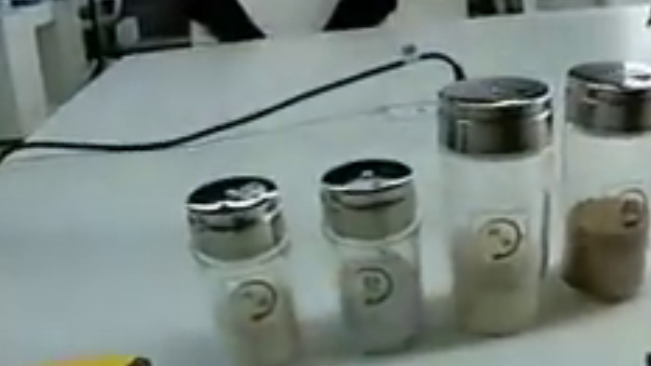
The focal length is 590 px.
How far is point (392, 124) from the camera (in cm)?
63.1
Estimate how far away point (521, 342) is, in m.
0.279
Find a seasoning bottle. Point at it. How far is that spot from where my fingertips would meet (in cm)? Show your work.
Where the fingertips would meet: at (392, 332), depth: about 12.4 cm
Seasoning bottle: at (493, 121), depth: about 25.9 cm
Forward = object depth - fingertip depth = 25.9 - 12.4 = 13.5 cm
Right of the fingertips: about 4.2 cm
Down from the fingertips: about -4.3 cm
Total distance = sqrt(forward^2 + right^2 + down^2) = sqrt(13.5^2 + 4.2^2 + (-4.3)^2) = 14.8 cm
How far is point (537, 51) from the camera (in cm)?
93.2
